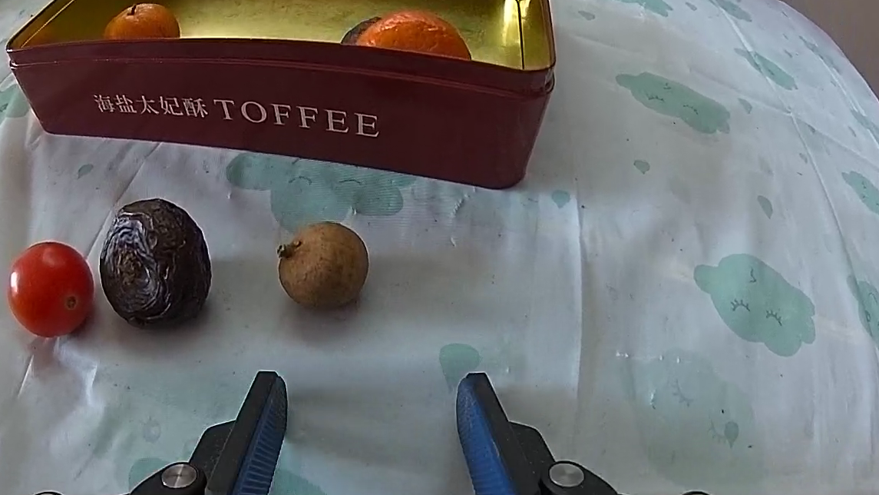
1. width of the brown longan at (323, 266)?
Around 25 mm
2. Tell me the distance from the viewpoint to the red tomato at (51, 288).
Around 120 mm
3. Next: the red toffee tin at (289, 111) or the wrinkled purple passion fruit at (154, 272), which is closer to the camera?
The wrinkled purple passion fruit
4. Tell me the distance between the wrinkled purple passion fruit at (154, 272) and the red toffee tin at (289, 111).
Around 73 mm
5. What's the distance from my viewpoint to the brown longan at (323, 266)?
Around 127 mm
